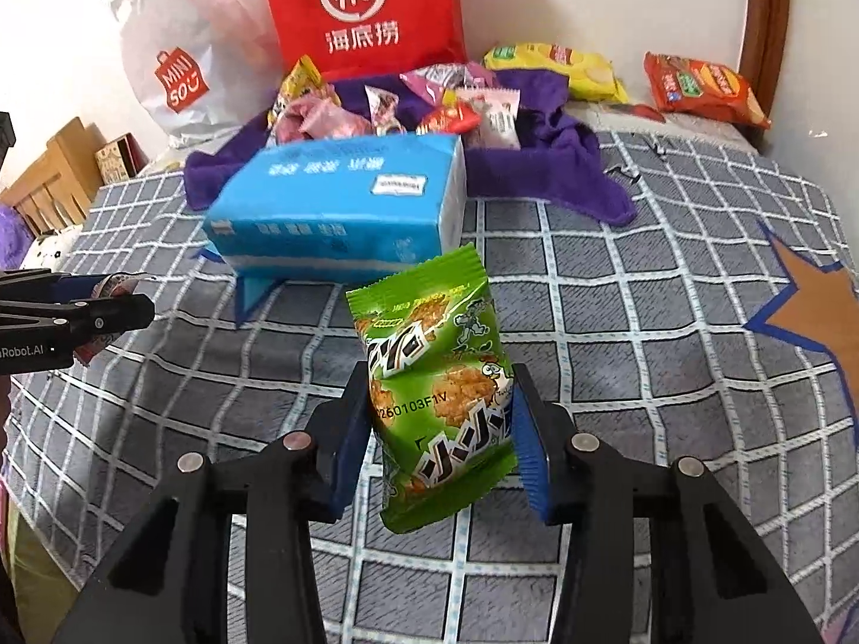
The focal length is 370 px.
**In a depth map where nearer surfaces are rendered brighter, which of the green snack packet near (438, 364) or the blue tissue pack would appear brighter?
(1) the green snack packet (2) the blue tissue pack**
(1) the green snack packet

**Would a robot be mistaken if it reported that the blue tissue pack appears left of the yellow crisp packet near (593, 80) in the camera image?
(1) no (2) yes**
(1) no

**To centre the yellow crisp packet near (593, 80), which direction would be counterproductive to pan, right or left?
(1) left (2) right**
(1) left

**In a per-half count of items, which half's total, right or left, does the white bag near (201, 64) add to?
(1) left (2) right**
(1) left

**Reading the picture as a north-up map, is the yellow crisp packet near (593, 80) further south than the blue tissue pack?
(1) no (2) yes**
(1) no

